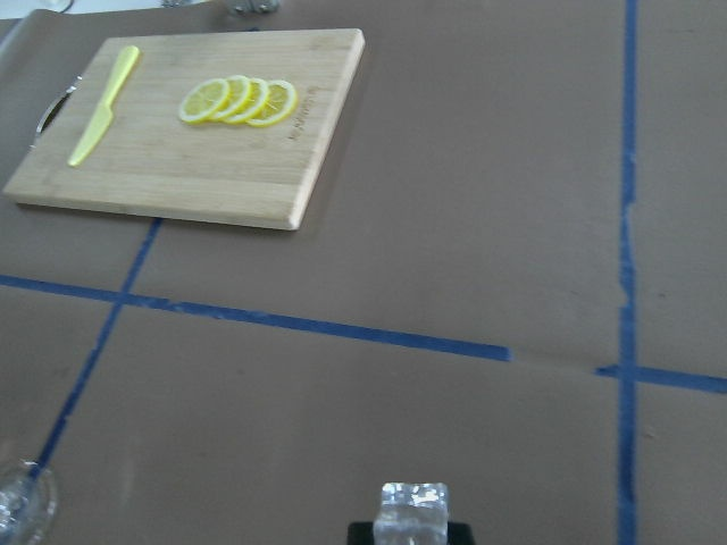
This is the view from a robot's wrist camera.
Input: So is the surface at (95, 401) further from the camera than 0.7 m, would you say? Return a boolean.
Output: False
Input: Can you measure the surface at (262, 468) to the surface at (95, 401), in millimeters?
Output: ~153 mm.
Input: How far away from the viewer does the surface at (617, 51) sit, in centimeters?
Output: ~46.9 cm.
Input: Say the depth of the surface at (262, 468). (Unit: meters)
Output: ~0.352 m.
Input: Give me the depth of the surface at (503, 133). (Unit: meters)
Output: ~0.450 m.
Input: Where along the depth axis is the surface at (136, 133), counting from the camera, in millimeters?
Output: ~534 mm.
